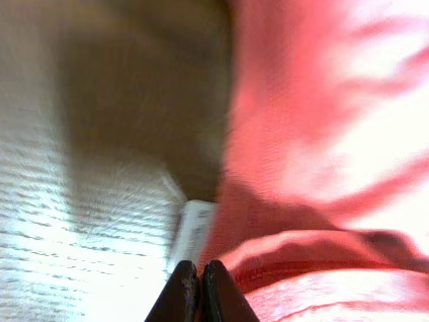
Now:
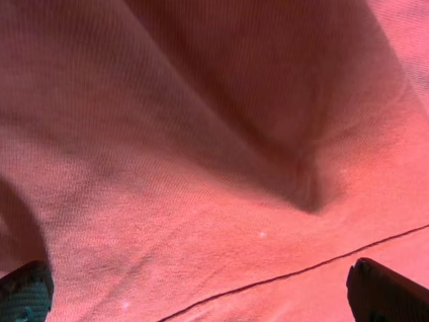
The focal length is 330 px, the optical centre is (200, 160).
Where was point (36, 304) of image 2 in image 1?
on the gripper
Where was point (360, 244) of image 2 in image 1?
out of view
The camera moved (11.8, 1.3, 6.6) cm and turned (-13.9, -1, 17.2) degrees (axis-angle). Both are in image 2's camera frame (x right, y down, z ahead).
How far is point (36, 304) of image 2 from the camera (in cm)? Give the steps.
Match in image 1: it moves with the camera, so can't triangulate
Depth: about 8.7 cm
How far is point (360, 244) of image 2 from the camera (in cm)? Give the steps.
Match in image 1: out of view, so can't triangulate
Depth: about 15.3 cm
